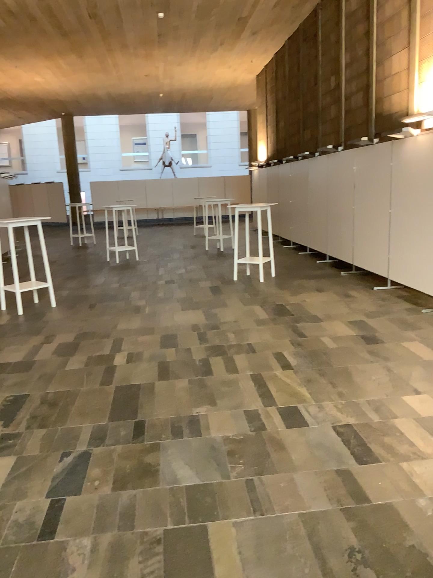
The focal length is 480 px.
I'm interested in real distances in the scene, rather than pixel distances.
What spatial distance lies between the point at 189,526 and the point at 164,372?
1839 mm

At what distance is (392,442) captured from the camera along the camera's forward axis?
273cm

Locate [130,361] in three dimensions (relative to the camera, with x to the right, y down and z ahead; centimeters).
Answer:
(-74, 68, 418)

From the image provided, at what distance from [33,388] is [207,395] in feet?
4.49

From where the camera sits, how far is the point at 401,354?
13.3 feet

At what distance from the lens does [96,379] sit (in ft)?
12.5

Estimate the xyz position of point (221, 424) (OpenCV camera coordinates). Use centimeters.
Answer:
(3, 89, 303)

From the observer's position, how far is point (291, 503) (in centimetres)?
225

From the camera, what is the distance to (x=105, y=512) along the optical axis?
2242 mm

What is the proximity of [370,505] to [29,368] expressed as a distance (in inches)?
119

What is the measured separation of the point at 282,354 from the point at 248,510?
6.81 feet

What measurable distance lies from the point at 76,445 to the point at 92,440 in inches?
3.7

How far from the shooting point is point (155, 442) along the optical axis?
9.34 feet

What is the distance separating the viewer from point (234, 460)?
262cm

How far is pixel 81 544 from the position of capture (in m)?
2.06

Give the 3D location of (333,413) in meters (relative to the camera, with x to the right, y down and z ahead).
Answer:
(0.76, 0.84, 3.11)

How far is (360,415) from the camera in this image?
3.06 m
